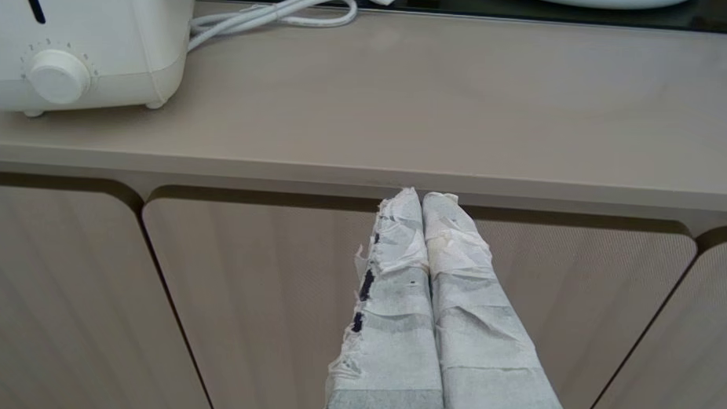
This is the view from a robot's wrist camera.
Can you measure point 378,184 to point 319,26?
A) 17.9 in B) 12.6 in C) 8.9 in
C
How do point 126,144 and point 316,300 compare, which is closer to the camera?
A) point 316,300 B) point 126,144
B
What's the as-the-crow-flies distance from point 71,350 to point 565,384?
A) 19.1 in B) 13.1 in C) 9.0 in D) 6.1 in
A
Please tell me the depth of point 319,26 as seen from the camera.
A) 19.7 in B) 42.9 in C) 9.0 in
A
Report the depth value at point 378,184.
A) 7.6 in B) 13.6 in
B
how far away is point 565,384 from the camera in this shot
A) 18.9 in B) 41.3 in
A
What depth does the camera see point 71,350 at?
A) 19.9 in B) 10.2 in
A
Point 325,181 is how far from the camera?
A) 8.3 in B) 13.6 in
B
